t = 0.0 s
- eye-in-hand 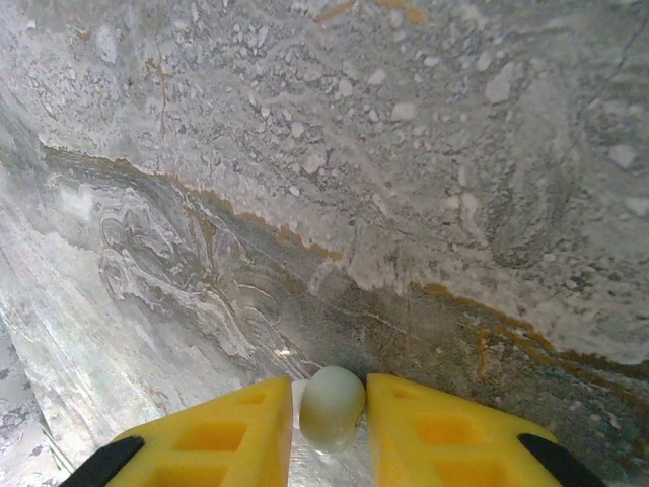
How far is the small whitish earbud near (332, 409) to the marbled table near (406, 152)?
Between the small whitish earbud near (332, 409) and the marbled table near (406, 152), the distance is 56 mm.

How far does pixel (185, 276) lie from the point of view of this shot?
In this image, the depth of pixel (185, 276) is roughly 133 mm.

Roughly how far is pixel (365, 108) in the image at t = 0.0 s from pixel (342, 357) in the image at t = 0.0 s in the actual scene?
Pixel (365, 108) in the image at t = 0.0 s and pixel (342, 357) in the image at t = 0.0 s sit about 58 mm from each other.

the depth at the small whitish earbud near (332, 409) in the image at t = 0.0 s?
The small whitish earbud near (332, 409) in the image at t = 0.0 s has a depth from the camera of 86 mm.

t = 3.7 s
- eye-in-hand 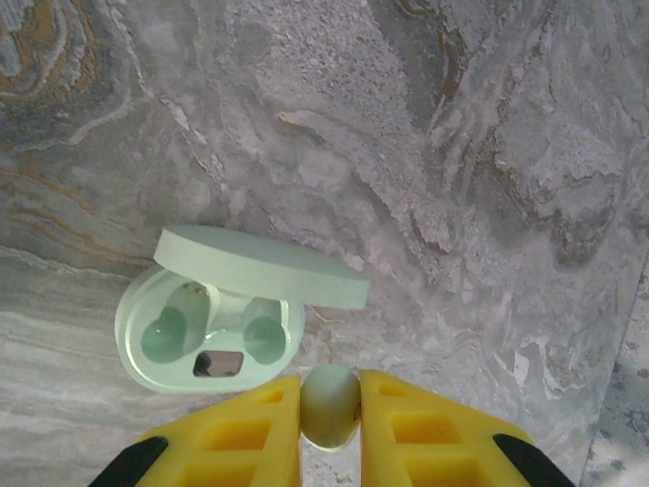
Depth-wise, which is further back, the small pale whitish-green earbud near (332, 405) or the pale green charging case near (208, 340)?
Between the pale green charging case near (208, 340) and the small pale whitish-green earbud near (332, 405), the one that lies farther from the camera is the pale green charging case.

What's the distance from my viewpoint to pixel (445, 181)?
Pixel (445, 181) sits 198 mm from the camera.

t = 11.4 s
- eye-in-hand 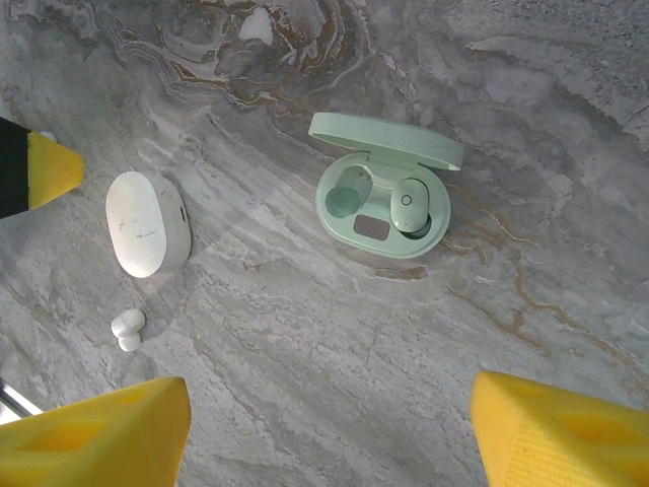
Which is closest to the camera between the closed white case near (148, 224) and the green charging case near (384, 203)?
Comparing how far the closed white case near (148, 224) and the green charging case near (384, 203) are from the camera, the nearer is the green charging case.

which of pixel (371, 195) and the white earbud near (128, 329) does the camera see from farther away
Seen from the camera, of pixel (371, 195) and the white earbud near (128, 329) the further one is the white earbud near (128, 329).

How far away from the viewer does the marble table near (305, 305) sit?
The photo places the marble table near (305, 305) at a depth of 204 mm.

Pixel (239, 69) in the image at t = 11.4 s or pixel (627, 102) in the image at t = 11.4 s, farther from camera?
Of the pair pixel (239, 69) in the image at t = 11.4 s and pixel (627, 102) in the image at t = 11.4 s, the one farther out is pixel (239, 69) in the image at t = 11.4 s.

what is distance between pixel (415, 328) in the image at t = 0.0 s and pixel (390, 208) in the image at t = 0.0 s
A straight line from pixel (415, 328) in the image at t = 0.0 s to pixel (390, 208) in the image at t = 0.0 s would be 25 mm long.

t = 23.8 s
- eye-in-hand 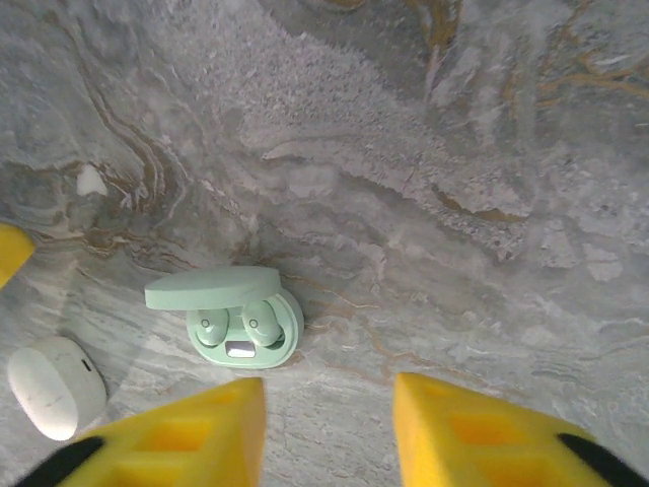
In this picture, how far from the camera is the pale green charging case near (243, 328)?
The estimated depth of the pale green charging case near (243, 328) from the camera is 186 mm.

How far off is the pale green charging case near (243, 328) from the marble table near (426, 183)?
The pale green charging case near (243, 328) lies at a distance from the marble table near (426, 183) of about 106 mm.

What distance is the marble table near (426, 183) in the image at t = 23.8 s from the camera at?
Looking through the camera, the marble table near (426, 183) in the image at t = 23.8 s is about 170 mm away.

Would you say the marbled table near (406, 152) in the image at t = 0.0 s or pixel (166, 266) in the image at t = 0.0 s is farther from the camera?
Between the marbled table near (406, 152) in the image at t = 0.0 s and pixel (166, 266) in the image at t = 0.0 s, the object deeper in the scene is pixel (166, 266) in the image at t = 0.0 s.

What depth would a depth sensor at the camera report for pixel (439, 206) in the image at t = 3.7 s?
The photo places pixel (439, 206) in the image at t = 3.7 s at a depth of 198 mm.

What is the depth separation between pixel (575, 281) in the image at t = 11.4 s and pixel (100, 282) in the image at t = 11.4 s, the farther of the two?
Taking pixel (575, 281) in the image at t = 11.4 s as the reference, pixel (100, 282) in the image at t = 11.4 s is farther away by 106 mm.

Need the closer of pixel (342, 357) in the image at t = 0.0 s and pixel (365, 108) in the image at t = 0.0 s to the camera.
Between pixel (342, 357) in the image at t = 0.0 s and pixel (365, 108) in the image at t = 0.0 s, the one that comes first in depth is pixel (365, 108) in the image at t = 0.0 s.

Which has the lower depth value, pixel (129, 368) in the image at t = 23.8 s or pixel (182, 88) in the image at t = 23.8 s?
Between pixel (129, 368) in the image at t = 23.8 s and pixel (182, 88) in the image at t = 23.8 s, the lens is nearest to pixel (182, 88) in the image at t = 23.8 s.

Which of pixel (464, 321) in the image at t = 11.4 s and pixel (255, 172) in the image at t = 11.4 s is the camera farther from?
Comparing pixel (255, 172) in the image at t = 11.4 s and pixel (464, 321) in the image at t = 11.4 s, the more distant object is pixel (255, 172) in the image at t = 11.4 s.

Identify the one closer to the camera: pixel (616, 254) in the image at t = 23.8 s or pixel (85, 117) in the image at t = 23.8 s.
Of pixel (616, 254) in the image at t = 23.8 s and pixel (85, 117) in the image at t = 23.8 s, the lower depth value goes to pixel (616, 254) in the image at t = 23.8 s.

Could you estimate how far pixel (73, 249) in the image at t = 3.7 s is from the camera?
Pixel (73, 249) in the image at t = 3.7 s has a depth from the camera of 107 mm.

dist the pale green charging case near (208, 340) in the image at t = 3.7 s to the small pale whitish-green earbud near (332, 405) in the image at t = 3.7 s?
The actual distance between the pale green charging case near (208, 340) in the image at t = 3.7 s and the small pale whitish-green earbud near (332, 405) in the image at t = 3.7 s is close to 48 mm.

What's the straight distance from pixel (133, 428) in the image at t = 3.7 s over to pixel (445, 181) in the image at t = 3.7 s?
Going straight from pixel (133, 428) in the image at t = 3.7 s to pixel (445, 181) in the image at t = 3.7 s covers 168 mm.

